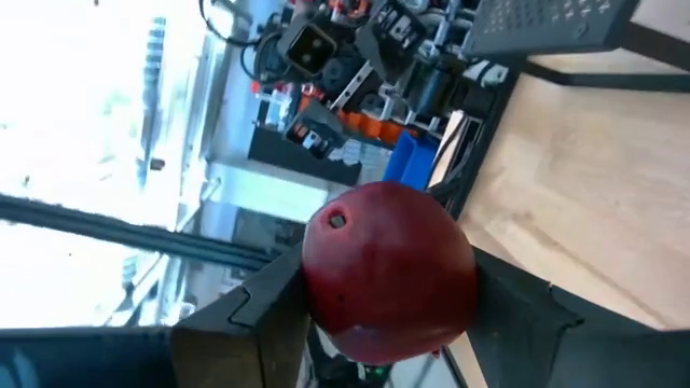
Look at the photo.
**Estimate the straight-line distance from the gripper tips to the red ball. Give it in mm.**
around 31 millimeters

